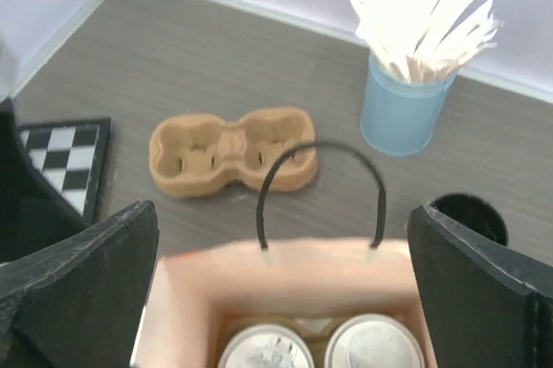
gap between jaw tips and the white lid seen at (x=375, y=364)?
Approx. 30.9 cm.

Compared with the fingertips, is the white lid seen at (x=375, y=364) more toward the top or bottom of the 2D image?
Bottom.

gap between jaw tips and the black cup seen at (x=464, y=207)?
Approx. 41.1 cm.

